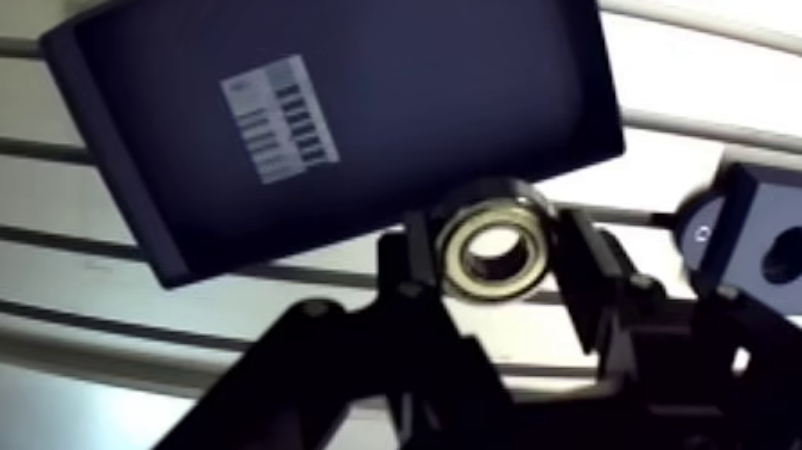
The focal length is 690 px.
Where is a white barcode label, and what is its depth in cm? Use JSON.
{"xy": [268, 94], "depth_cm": 28.2}
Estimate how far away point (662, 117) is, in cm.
30.1
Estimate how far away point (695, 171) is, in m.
0.31
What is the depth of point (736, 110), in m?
0.29
